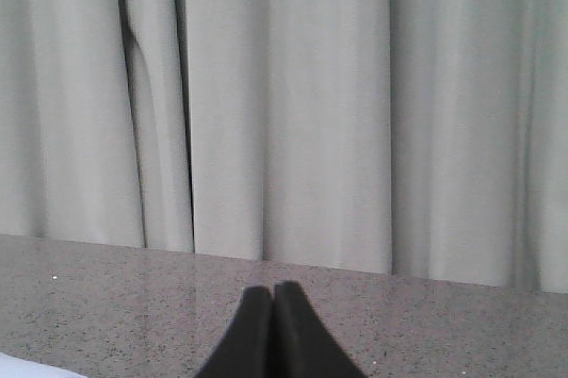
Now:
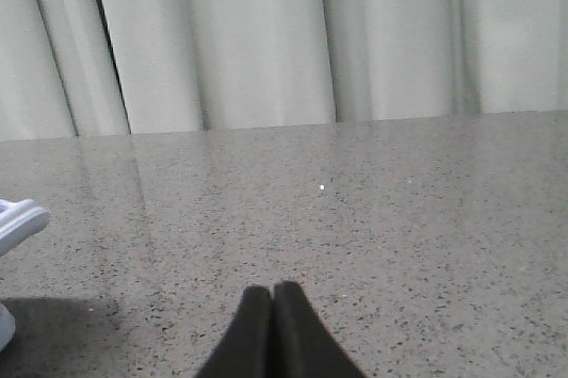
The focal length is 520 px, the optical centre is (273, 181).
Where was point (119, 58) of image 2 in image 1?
[197, 184]
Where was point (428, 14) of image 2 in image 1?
[493, 188]
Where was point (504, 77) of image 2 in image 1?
[566, 258]
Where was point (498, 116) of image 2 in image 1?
[557, 297]
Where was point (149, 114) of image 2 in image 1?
[214, 238]
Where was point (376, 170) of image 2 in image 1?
[431, 349]
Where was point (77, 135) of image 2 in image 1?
[145, 247]
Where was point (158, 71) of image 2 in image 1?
[229, 201]
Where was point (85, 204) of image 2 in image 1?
[148, 340]
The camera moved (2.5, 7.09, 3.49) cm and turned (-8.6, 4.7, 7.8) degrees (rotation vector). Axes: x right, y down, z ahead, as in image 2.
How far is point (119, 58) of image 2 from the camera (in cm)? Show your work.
Same point in image 1: (197, 184)
Lens distortion: small
Corrected for the turn = (197, 184) rotated by (8.6, -4.7, -7.8) degrees = (148, 119)
Shift in y = 119 - 58 = 61 px
Pixels from centre = 119 - 181 = -62 px
Depth = (focal length * move down - pixels from centre * move ahead) / shift = (520 * 7.09 - (-62) * 3.49) / 61 = (3686.8 - (-216.38)) / 61 = 3903.18 / 61 = 64.0 cm
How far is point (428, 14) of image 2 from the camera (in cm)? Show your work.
Same point in image 1: (493, 188)
Lens distortion: small
Corrected for the turn = (493, 188) rotated by (8.6, -4.7, -7.8) degrees = (441, 84)
Shift in y = 84 - 14 = 70 px
Pixels from centre = 84 - 181 = -97 px
Depth = (focal length * move down - pixels from centre * move ahead) / shift = (520 * 7.09 - (-97) * 3.49) / 70 = (3686.8 - (-338.53)) / 70 = 4025.33 / 70 = 57.5 cm
